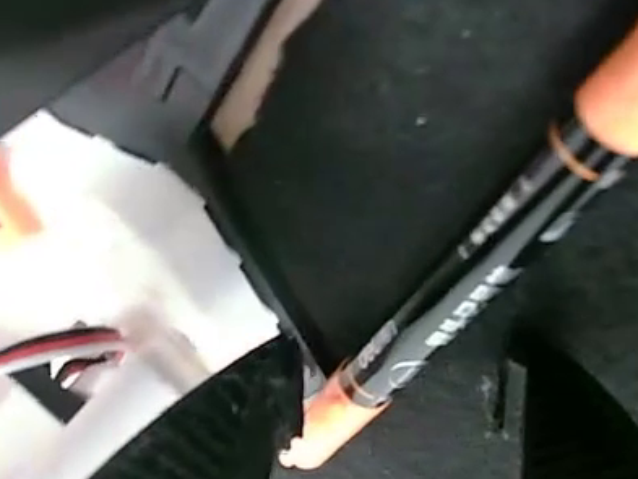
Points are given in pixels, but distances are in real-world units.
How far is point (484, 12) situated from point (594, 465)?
6.0 cm

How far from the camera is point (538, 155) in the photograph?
0.100 meters

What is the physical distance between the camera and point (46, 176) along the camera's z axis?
140mm

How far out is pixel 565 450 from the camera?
97 millimetres

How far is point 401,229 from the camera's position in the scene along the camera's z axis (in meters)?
0.125

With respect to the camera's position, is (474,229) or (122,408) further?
(122,408)

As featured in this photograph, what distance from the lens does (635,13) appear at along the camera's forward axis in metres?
0.086

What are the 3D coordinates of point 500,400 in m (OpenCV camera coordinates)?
(0.033, 0.029, 0.131)

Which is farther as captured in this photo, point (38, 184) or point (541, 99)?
point (38, 184)

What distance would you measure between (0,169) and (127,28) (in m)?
0.065

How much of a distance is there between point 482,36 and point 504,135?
0.048ft

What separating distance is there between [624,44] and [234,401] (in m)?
0.074

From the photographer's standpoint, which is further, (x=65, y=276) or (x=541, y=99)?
(x=65, y=276)

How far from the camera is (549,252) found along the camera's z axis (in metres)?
0.111

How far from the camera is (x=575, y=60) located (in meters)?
0.092

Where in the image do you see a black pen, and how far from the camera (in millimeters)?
[512,247], 107 millimeters

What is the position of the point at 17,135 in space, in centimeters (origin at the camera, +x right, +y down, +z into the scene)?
(-5.7, -2.0, 14.3)

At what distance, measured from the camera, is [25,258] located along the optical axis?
0.479 feet
